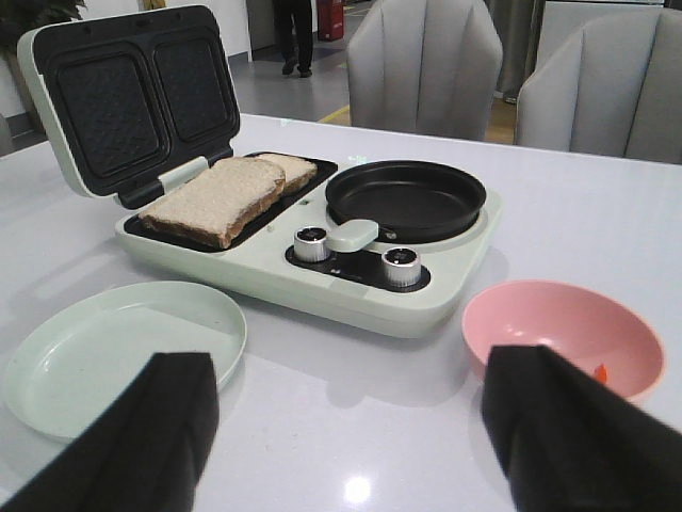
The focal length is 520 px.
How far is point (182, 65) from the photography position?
62.2 centimetres

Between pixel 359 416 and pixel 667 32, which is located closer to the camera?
pixel 359 416

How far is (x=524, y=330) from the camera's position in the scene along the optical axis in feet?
1.391

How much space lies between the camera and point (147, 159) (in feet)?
1.922

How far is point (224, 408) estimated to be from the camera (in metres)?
0.395

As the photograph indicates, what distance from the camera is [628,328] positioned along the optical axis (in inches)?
15.31

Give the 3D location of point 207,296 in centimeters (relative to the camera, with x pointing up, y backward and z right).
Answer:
(-4.9, -49.0, -12.2)

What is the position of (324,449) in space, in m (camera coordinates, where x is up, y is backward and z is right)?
(-0.141, -0.362, -0.009)

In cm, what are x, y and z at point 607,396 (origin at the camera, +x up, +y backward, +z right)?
(-2.3, -8.0, 4.1)

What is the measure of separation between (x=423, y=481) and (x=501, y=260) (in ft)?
0.947

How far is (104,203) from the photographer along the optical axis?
28.55 inches

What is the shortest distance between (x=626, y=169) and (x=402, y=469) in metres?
0.629

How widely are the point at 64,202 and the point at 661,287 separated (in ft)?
2.400

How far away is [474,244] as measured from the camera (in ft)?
1.577

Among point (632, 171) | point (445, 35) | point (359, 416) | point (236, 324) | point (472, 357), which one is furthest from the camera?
point (445, 35)

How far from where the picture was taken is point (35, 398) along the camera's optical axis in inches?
15.94

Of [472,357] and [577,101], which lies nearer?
[472,357]

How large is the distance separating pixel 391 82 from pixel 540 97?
0.678 meters

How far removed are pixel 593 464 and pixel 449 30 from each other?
5.852 feet

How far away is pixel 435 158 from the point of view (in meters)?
0.832

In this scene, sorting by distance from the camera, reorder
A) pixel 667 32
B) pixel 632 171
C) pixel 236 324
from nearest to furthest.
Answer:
pixel 236 324 → pixel 632 171 → pixel 667 32

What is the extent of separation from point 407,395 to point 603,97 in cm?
105.5

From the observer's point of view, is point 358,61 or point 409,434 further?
point 358,61
